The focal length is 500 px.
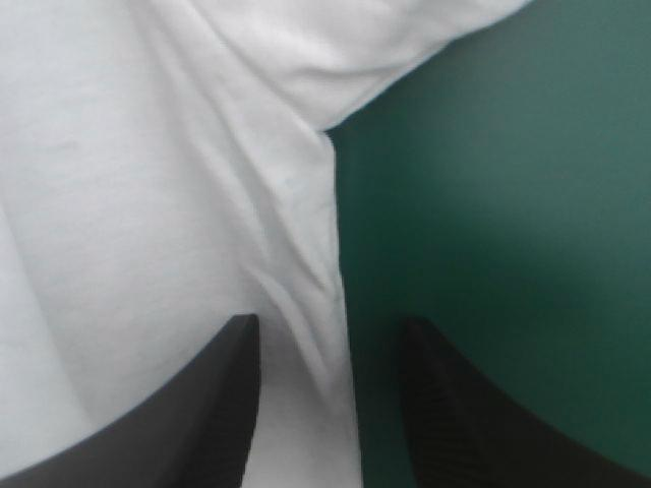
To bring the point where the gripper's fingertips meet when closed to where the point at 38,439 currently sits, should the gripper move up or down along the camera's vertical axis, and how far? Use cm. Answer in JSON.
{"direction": "down", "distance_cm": 2.4}

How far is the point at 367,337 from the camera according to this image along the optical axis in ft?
0.392

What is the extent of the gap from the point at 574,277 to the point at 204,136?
85 mm

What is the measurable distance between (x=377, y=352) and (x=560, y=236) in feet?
0.159

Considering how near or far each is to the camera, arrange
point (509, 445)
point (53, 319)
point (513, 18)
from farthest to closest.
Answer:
point (53, 319) > point (513, 18) > point (509, 445)

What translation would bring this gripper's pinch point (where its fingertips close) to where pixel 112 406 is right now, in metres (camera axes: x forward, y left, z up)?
(0.005, 0.054, -0.014)

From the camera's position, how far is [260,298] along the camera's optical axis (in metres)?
0.116

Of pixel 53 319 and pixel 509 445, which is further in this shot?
pixel 53 319

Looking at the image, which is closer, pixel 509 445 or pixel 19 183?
pixel 509 445

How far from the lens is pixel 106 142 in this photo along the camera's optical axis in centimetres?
11.1

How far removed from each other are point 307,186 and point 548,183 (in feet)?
0.166

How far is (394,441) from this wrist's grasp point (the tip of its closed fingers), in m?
0.028

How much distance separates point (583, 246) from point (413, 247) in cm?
3.6

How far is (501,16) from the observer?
0.098m

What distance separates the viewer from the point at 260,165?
0.340ft

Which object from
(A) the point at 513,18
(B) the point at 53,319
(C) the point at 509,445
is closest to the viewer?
(C) the point at 509,445

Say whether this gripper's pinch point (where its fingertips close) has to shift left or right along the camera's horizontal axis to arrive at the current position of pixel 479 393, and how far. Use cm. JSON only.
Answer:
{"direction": "right", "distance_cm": 2.5}

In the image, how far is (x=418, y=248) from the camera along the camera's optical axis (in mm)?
112

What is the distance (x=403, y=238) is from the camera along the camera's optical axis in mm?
112

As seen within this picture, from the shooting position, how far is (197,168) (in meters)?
0.109

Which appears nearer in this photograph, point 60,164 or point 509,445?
point 509,445

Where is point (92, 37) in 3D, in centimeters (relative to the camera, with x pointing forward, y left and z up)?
(10.6, 4.9, 3.9)

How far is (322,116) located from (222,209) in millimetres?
30

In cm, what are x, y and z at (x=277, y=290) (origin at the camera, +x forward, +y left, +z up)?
(11.4, 1.1, -1.6)

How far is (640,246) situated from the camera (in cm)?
10.7

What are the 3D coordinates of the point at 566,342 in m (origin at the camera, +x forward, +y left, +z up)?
(0.114, -0.054, -0.027)

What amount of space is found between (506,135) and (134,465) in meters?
0.088
